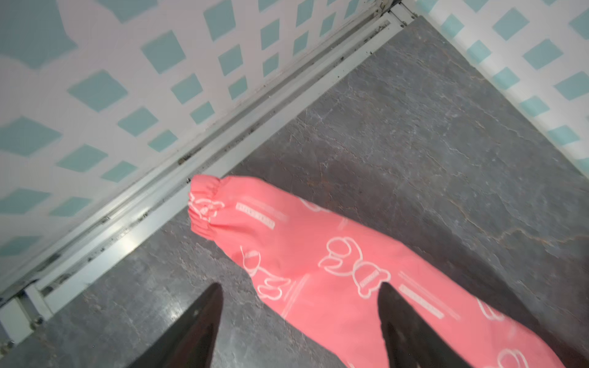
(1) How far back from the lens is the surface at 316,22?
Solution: 11.3 in
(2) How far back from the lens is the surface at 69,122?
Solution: 6.5 in
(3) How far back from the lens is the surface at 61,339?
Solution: 7.8 in
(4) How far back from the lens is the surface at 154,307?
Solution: 8.3 in
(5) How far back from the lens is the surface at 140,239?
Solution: 8.9 in
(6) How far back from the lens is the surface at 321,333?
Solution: 7.2 in
